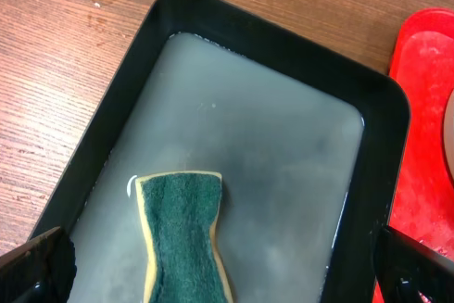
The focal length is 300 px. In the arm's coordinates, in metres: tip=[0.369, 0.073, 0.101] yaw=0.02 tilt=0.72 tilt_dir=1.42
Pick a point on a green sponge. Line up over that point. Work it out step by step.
Green sponge: at (182, 238)
Spot straight below the gripper: (199, 229)
Offset right in the picture ~ -0.010 m
Offset up in the picture ~ -0.006 m
Picture right, in the arm's axes = (cos(yaw), sin(yaw)) = (cos(0.02), sin(0.02)) = (1.000, 0.020)
Picture up, in the arm's axes = (-sin(yaw), cos(yaw)) = (-0.020, 1.000)
Move = offset right * picture right + offset up * picture up = -0.010 * (1.000, 0.020) + (-0.006) * (-0.020, 1.000) = (-0.010, -0.006) m
Target = tip + move = (0.369, 0.073) + (-0.010, -0.006) = (0.359, 0.067) m
Distance to move = sqrt((-0.010)**2 + (-0.006)**2) = 0.012 m
Lined up before moving (within 0.02 m)? 0.012 < 0.02, so yes
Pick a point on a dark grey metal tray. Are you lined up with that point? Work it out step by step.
Dark grey metal tray: at (279, 53)
Spot straight below the gripper: (199, 229)
Offset right in the picture ~ 0.054 m
Offset up in the picture ~ 0.123 m
Picture right, in the arm's axes = (cos(yaw), sin(yaw)) = (cos(0.02), sin(0.02)) = (1.000, 0.020)
Picture up, in the arm's axes = (-sin(yaw), cos(yaw)) = (-0.020, 1.000)
Move = offset right * picture right + offset up * picture up = 0.054 * (1.000, 0.020) + 0.123 * (-0.020, 1.000) = (0.052, 0.124) m
Target = tip + move = (0.369, 0.073) + (0.052, 0.124) = (0.421, 0.197) m
Distance to move = sqrt(0.052**2 + 0.124**2) = 0.134 m
Lined up (within 0.02 m)? 0.134 >= 0.02, so no
